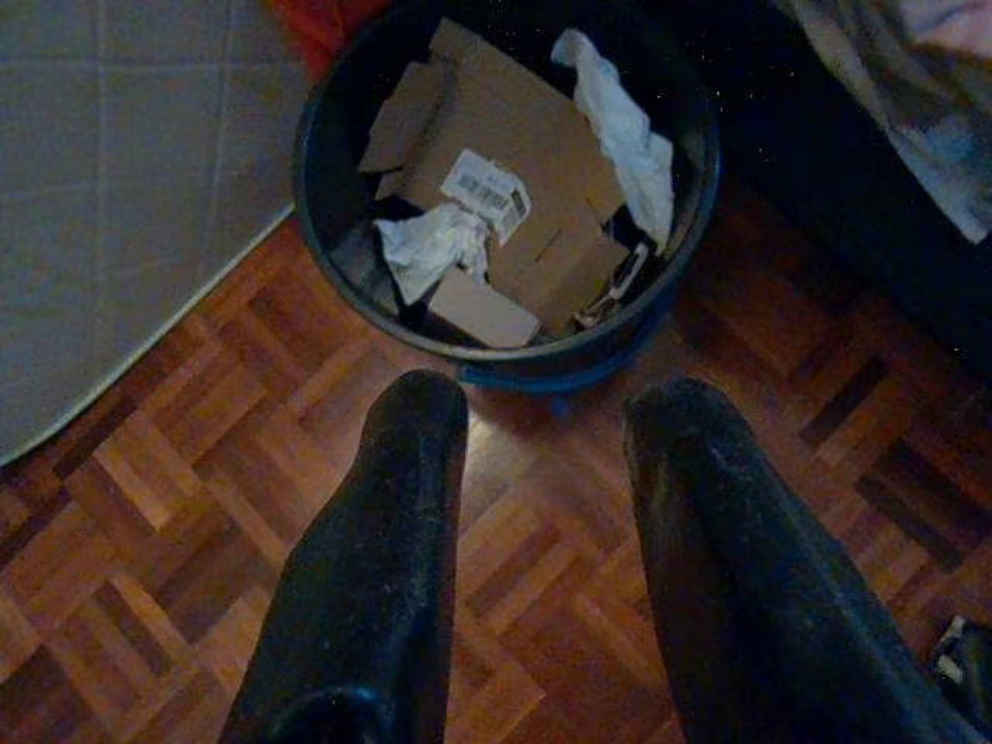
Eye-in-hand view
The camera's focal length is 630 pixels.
### check: width of the label near column 487, row 189 < 4 inches?
yes

### What's the camera depth reading for the label near column 487, row 189? Round it.
21 inches

### Whats the length of the label near column 487, row 189
Round it.
3 inches

### Need depth of the white tissue near column 639, row 154 from the camera. Round it.
17 inches

### what is distance of the black bin near column 335, row 202 to the camera
Round it.
18 inches

